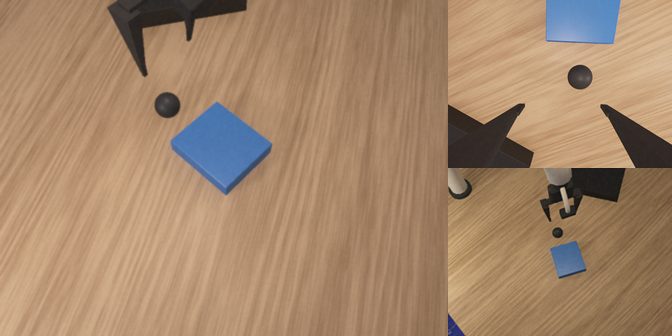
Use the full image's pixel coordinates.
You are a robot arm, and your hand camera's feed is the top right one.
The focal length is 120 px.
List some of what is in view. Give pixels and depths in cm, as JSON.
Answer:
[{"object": "box", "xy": [582, 21], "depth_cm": 16.7}, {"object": "ball", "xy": [580, 77], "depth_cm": 17.6}]

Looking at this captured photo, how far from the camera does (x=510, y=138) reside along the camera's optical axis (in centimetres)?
25.7

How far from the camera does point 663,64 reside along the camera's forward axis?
0.676ft

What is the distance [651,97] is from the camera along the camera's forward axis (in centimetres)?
22.4

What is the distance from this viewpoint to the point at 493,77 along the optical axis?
22.0 cm

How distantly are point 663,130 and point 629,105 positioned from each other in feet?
0.302

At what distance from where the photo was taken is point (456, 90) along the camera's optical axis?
0.751 ft

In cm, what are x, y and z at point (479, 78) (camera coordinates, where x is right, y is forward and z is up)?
(-14.7, 22.1, 1.0)

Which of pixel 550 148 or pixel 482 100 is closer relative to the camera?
pixel 482 100

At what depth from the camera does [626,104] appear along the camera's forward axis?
0.229 m

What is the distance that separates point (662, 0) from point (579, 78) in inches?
6.66

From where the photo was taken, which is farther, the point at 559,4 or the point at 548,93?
the point at 548,93

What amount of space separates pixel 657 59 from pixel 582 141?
20.7 centimetres

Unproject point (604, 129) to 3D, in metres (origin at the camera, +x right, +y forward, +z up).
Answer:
(0.090, 0.246, -0.092)

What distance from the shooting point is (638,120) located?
237 millimetres

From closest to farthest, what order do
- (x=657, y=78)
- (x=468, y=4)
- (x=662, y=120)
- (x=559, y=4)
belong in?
1. (x=559, y=4)
2. (x=468, y=4)
3. (x=657, y=78)
4. (x=662, y=120)

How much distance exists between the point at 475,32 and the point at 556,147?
0.264 metres

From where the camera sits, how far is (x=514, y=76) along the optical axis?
0.716 feet
